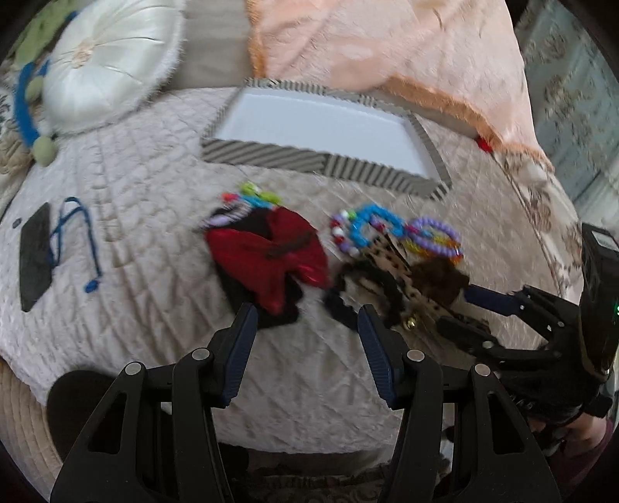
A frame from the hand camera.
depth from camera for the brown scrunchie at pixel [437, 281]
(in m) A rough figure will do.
~0.20 m
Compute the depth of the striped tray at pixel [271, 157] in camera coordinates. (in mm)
~257 mm
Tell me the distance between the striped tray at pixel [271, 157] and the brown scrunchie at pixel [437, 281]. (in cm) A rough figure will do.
~22 cm
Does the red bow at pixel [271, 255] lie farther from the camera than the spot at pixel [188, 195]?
no
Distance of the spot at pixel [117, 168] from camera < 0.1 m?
no
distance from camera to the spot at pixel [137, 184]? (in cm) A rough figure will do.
~24 cm
